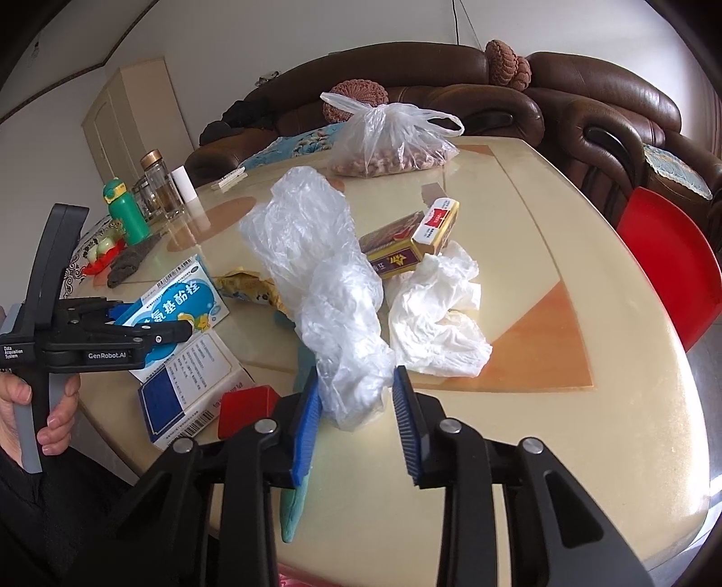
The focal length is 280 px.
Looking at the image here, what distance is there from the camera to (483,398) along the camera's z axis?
135 mm

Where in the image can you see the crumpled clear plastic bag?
(324,289)

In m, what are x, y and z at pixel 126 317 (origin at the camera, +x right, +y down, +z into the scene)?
(-0.183, 0.010, 0.163)

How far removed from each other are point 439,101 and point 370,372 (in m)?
1.104

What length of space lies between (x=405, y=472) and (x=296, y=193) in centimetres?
16.1

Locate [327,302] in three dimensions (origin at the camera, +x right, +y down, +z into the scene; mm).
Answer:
(-13, -1, 117)

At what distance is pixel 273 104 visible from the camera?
4.734ft

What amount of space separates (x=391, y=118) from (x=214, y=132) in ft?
4.663

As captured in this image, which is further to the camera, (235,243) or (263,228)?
(235,243)

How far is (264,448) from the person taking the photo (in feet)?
0.218

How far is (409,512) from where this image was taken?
0.334 feet

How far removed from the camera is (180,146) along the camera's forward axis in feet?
6.541

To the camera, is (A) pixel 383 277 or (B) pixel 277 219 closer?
(B) pixel 277 219

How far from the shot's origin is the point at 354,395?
10.6cm

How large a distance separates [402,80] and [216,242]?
1.505 meters

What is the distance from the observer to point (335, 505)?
0.111 meters

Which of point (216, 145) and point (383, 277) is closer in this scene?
point (383, 277)

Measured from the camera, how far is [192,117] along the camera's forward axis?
187.0 cm
